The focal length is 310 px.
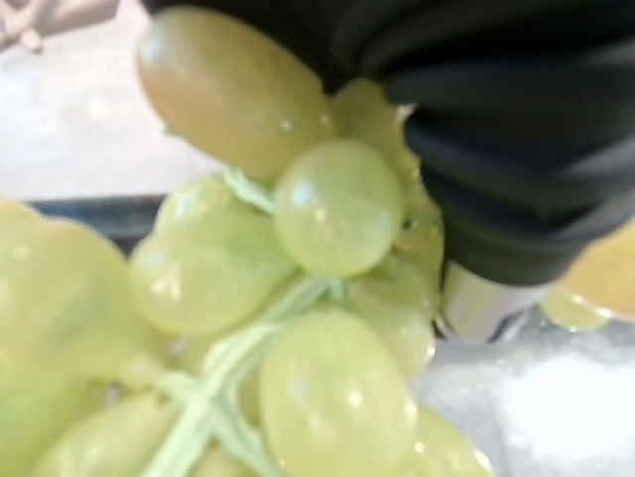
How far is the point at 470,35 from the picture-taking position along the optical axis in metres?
0.04

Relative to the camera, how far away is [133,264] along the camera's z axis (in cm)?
6.7

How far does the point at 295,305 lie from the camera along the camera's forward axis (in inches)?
2.88

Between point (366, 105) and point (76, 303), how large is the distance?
0.237 feet

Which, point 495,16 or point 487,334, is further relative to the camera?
point 487,334

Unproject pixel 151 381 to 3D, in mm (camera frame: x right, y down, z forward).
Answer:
(-39, 28, 70)

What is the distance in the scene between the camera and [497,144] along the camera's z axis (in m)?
0.05

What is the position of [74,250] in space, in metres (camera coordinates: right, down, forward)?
(-0.051, -0.001, 0.064)

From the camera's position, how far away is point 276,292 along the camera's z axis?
0.07m

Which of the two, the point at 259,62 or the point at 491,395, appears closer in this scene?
the point at 259,62

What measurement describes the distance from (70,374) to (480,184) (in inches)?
3.50

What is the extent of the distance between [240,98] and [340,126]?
0.072 ft

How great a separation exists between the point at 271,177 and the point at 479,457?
83mm

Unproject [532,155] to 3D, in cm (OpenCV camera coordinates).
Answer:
(3.3, -1.6, 5.0)

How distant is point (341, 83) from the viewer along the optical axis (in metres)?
0.07

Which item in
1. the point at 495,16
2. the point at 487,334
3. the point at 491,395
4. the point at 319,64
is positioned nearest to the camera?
the point at 495,16

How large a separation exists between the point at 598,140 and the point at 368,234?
0.04 meters

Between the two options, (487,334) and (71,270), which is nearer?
(71,270)

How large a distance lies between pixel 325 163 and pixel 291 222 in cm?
1.4

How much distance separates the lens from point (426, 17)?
0.04 meters

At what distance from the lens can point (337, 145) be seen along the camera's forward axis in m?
0.06

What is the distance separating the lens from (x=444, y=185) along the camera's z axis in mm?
62

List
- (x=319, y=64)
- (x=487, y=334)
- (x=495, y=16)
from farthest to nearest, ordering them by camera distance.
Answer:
(x=487, y=334), (x=319, y=64), (x=495, y=16)
